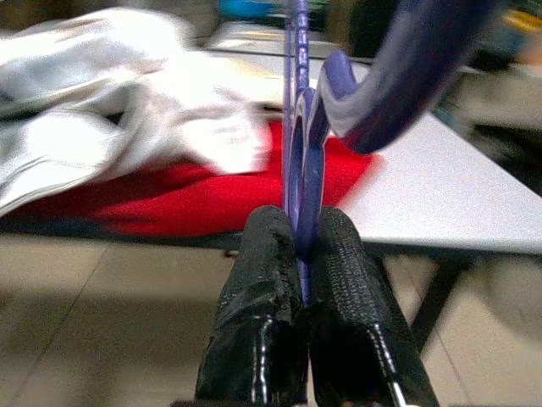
From where the camera is, is the point at (301, 217) the more distant one compared to the point at (103, 91)? Yes or no? -> no
From where the camera is, is the point at (270, 147) the more distant one compared to the point at (273, 243)? Yes or no? -> yes
From where the camera is, is the point at (23, 359) the more distant one compared to the point at (198, 174)? Yes or no? -> yes
How far would I have to move to get from the point at (103, 91) to the point at (270, 147) in a straight line (millimetres)? -> roughly 143 millimetres
Let me know the depth of the point at (36, 38). Give it in millimetres. -> roughly 273 millimetres
Tell me how far it is between the point at (36, 38) and the point at (23, 359). Give it in millimetres. -> roughly 938 millimetres
Please determine how far apart the point at (273, 243) and the point at (198, 174) are. Give it in millimetres. -> roughly 194 millimetres
